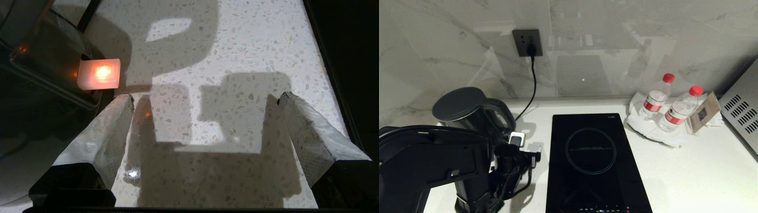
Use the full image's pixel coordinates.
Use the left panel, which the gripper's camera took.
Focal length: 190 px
Operator: Depth to the glowing orange switch at 99,74, please.
A. 0.11 meters
B. 0.05 meters
C. 0.02 meters
D. 0.25 meters
Robot: A
Operator: Which object lies further away from the lens, point 305,167 or point 69,169?
A. point 69,169
B. point 305,167
Robot: B
Operator: What distance separates point 197,103 from the glowing orange switch at 99,74?
A. 0.07 meters
B. 0.03 meters
C. 0.10 meters
D. 0.05 meters
Robot: A
